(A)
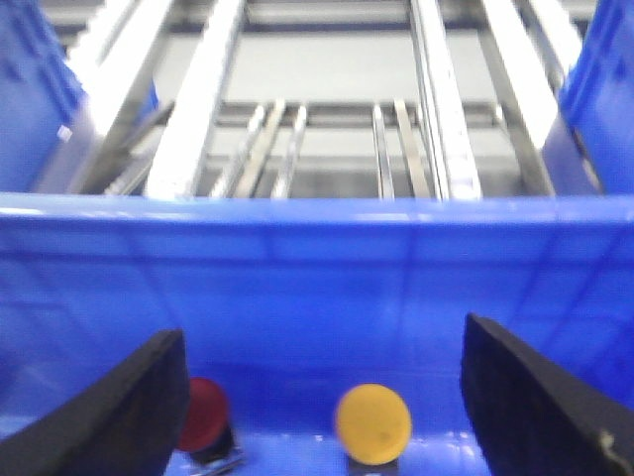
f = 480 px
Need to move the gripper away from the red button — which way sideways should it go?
right
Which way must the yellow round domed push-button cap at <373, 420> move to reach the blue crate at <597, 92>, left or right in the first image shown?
right
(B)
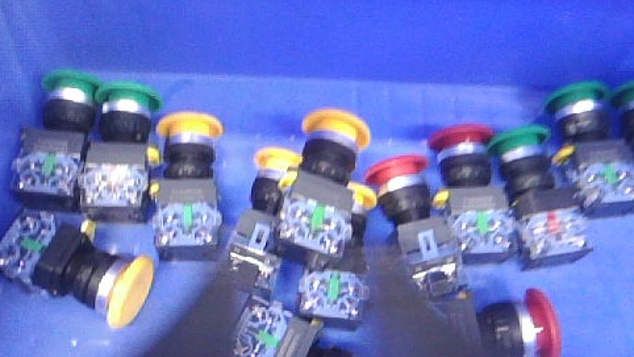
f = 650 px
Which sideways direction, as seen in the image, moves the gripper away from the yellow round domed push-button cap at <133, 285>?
right
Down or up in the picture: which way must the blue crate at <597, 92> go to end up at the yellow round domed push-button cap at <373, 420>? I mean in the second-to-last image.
down
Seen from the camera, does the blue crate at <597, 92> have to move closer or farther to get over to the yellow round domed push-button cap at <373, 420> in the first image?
closer
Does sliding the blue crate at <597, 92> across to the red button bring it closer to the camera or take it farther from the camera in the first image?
closer
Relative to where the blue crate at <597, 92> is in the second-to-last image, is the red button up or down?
down
